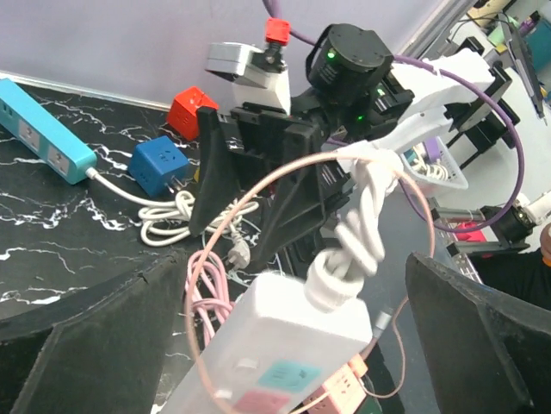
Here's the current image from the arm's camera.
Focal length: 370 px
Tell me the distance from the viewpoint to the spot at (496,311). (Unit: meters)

around 0.079 m

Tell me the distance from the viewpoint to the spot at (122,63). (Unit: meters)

around 0.663 m

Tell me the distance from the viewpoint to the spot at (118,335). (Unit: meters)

around 0.098 m

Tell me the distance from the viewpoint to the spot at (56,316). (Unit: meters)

around 0.082 m

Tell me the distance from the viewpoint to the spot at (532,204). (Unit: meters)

around 1.044 m

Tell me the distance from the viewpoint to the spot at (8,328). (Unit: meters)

around 0.073 m

